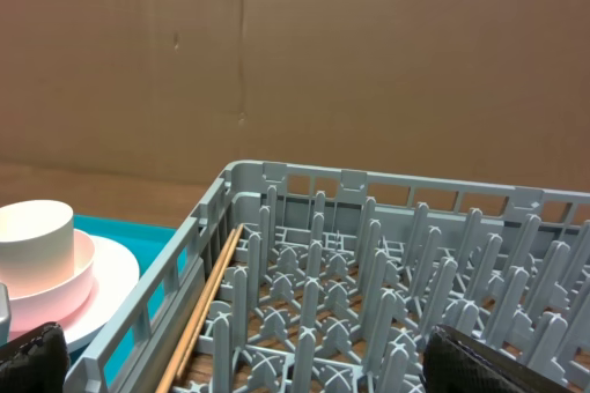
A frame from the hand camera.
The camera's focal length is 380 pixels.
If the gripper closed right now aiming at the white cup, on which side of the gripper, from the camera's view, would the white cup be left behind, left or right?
left
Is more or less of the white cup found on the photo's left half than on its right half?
more
